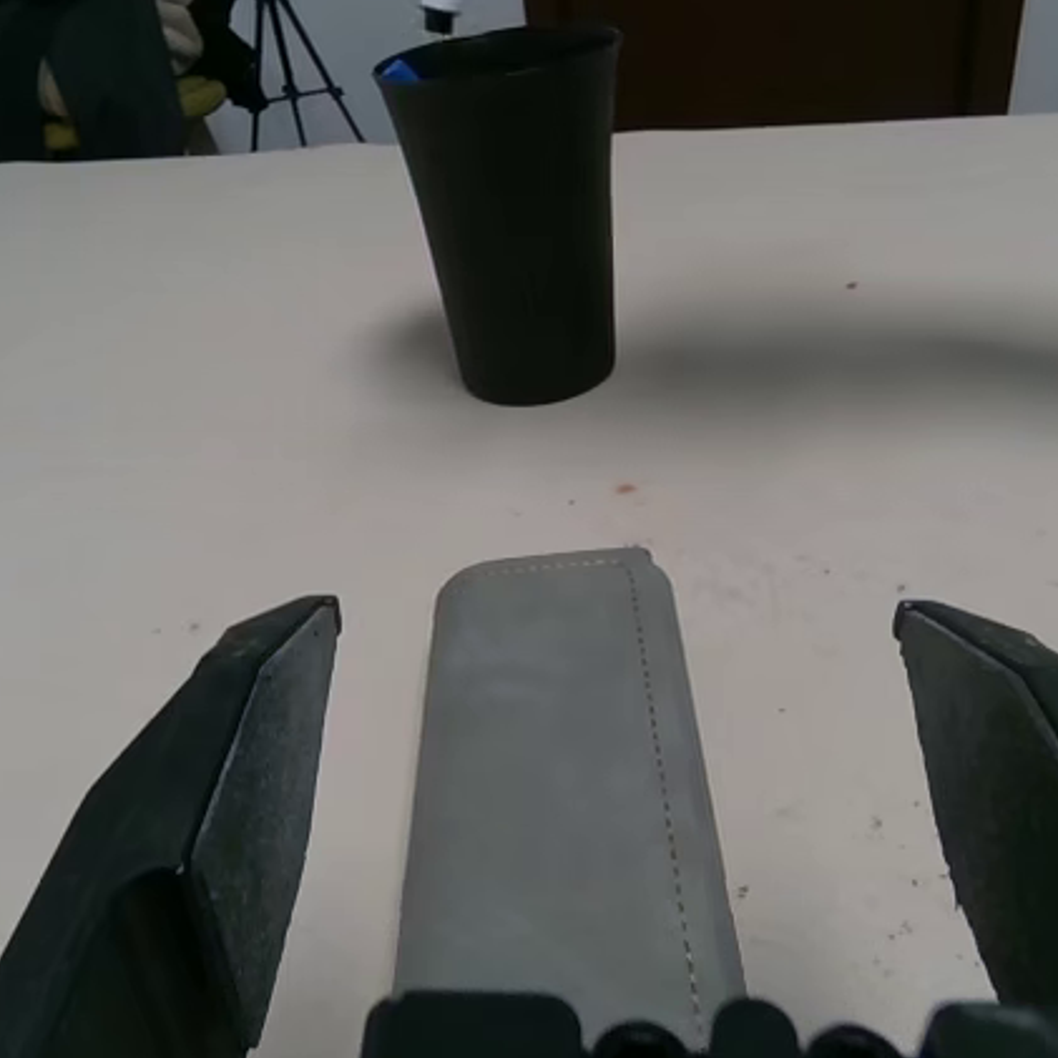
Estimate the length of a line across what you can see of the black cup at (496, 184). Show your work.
Real size ≈ 13.3 cm
Edge pixels: (496, 33), (496, 403)
Size in pixels = 403 - 33 = 370 px
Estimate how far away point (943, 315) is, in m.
0.376
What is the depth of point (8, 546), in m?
0.328
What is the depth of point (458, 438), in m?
0.349
